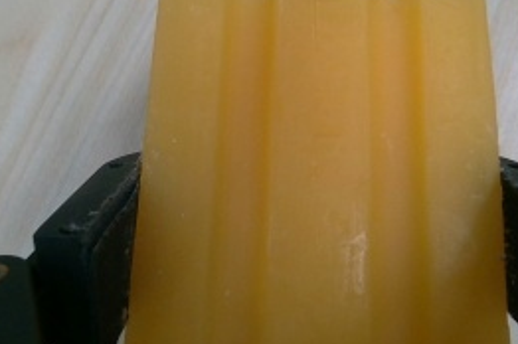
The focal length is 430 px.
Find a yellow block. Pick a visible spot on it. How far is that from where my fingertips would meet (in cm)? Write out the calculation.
Where the fingertips would meet: pixel (307, 179), depth ≈ 11.4 cm
Yellow block: pixel (319, 271), depth ≈ 7.4 cm
Ahead = object depth - fingertip depth = 7.4 - 11.4 = -4.0 cm
Right of the fingertips ≈ -0.1 cm
Down from the fingertips ≈ 1.3 cm
Distance = √(ahead² + right² + down²) = √((-4.0)² + (-0.1)² + 1.3²) = 4.2 cm
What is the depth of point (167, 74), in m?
0.081
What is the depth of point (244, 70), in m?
0.082
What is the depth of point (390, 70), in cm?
8.1
